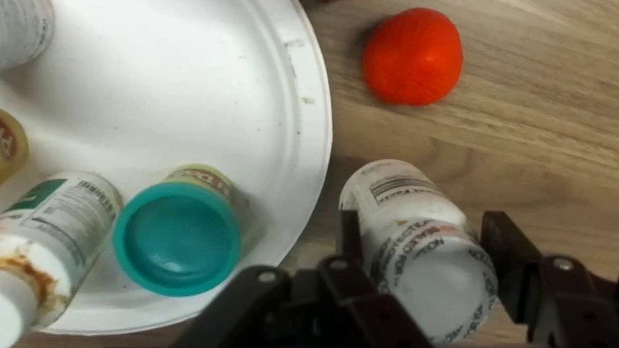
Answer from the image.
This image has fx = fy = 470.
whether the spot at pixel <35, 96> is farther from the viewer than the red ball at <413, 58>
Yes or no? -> yes
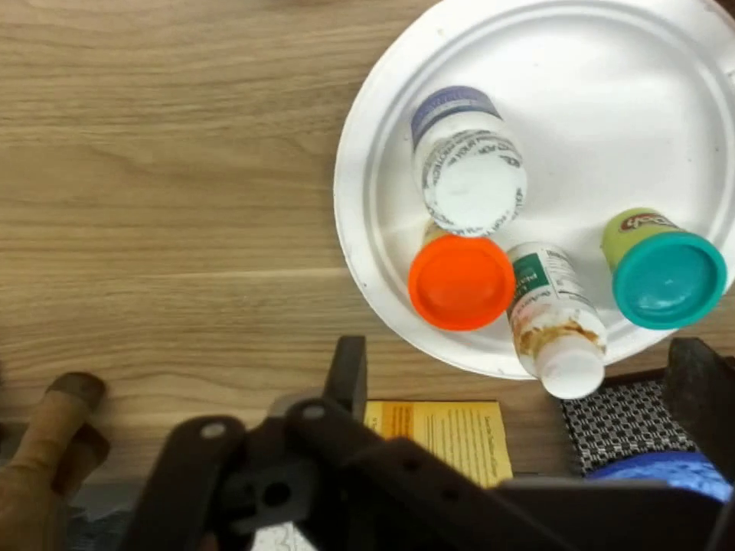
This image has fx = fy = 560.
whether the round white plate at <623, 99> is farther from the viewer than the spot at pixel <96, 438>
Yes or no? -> no
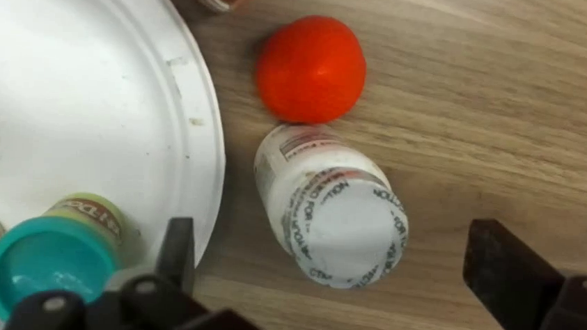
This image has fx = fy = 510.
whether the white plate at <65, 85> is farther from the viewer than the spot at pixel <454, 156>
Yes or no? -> no
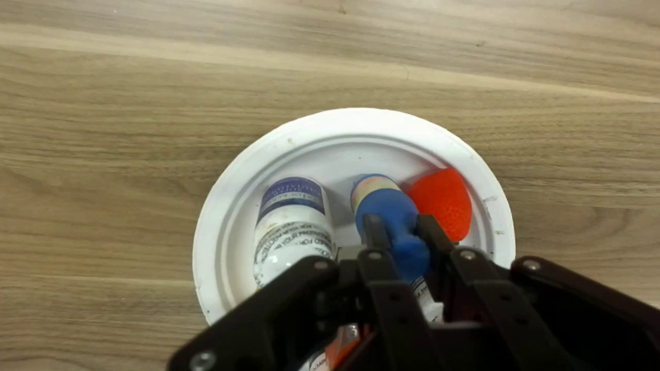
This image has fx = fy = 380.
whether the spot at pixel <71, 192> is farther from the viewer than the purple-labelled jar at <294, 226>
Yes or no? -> yes
